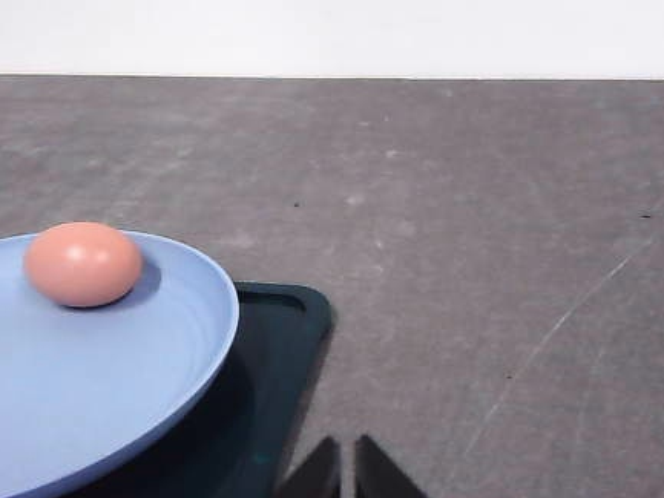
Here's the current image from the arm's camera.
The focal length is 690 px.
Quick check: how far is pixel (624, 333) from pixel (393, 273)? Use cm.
Approximately 12.7 centimetres.
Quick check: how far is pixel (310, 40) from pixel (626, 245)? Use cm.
Approximately 42.6 centimetres.
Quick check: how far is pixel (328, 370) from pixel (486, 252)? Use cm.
Approximately 14.1 centimetres.
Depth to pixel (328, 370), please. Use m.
Approximately 0.325 metres.
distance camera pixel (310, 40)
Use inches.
Approximately 28.5 inches.
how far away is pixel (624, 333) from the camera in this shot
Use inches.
Approximately 13.4 inches.
